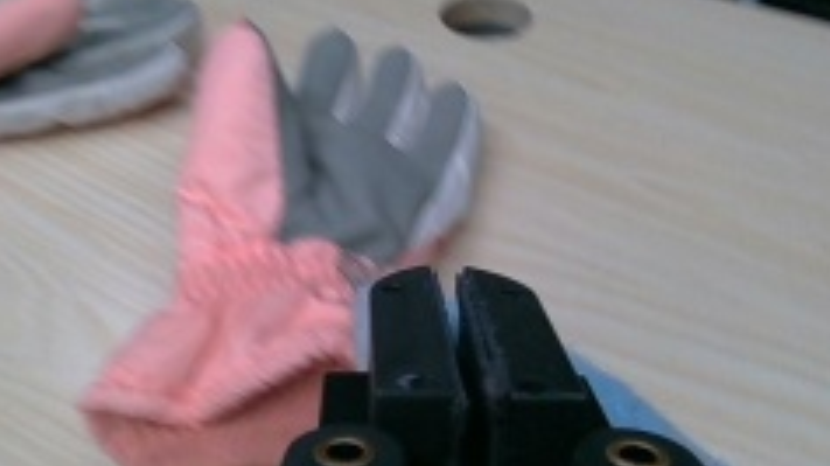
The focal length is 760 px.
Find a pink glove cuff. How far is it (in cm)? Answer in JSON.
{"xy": [253, 327], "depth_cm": 21.4}
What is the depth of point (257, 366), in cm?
20.5
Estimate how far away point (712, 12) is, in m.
0.399
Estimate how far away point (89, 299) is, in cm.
28.2
